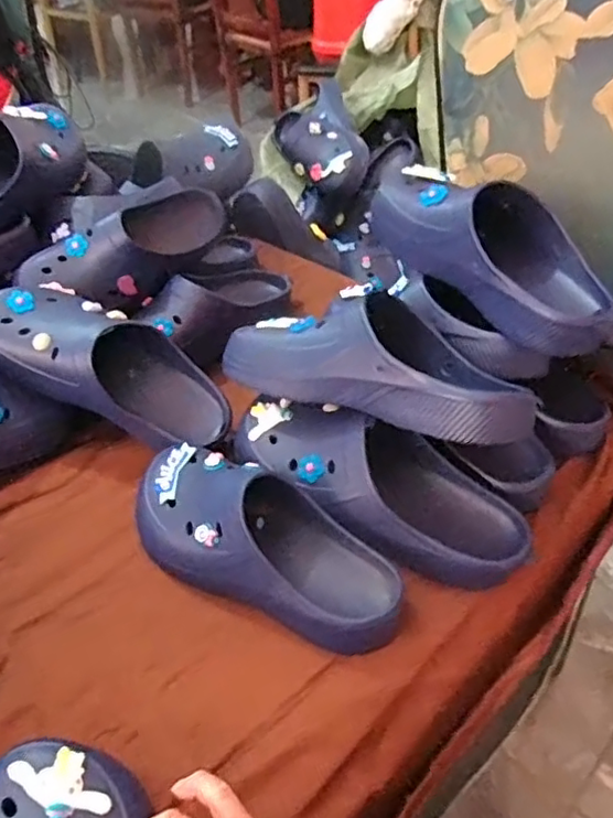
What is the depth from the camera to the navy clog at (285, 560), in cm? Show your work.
Edges: (138, 487), (402, 611)
True span across the line of sight: about 24.5 cm
Span in pixels = sqrt((402 - 138)^2 + (611 - 487)^2) = 292 px
Focal length: about 670 px
Distance = focal length * true span / span in pixels = 670 * 24.5 / 292 = 56.2 cm
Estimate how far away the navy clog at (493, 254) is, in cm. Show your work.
Edges: (383, 179), (608, 337)
True span across the line of sight: about 25.3 cm
Span in pixels = sqrt((608 - 383)^2 + (337 - 179)^2) = 275 px
Distance = focal length * true span / span in pixels = 670 * 25.3 / 275 = 61.6 cm
